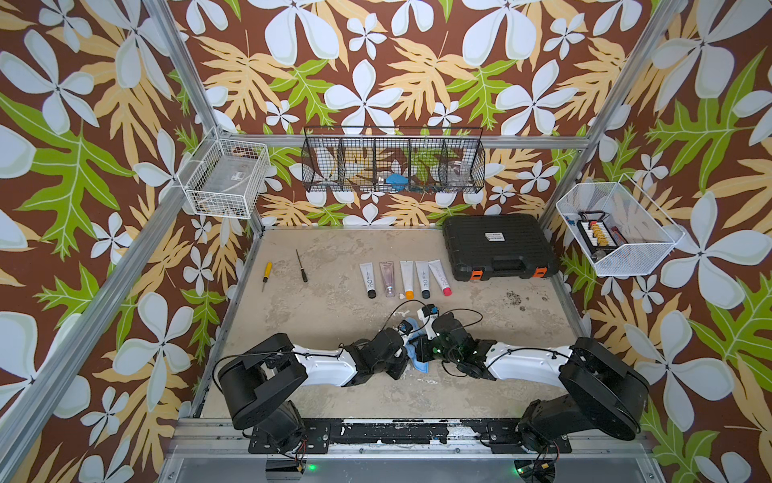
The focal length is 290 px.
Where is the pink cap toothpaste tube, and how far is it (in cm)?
(436, 265), 110.9 cm
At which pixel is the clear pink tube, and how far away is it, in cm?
(387, 268), 110.6 cm
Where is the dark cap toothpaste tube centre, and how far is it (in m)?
(423, 269), 1.080 m
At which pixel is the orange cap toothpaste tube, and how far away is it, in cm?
(407, 266), 109.7 cm
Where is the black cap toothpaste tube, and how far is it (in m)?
(366, 268), 1.091 m
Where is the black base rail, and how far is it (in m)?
(481, 435), 0.762 m
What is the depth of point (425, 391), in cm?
83.4
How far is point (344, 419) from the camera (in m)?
0.790
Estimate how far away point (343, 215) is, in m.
1.233
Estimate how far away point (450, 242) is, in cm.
111.1
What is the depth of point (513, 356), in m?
0.579
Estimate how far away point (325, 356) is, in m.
0.560
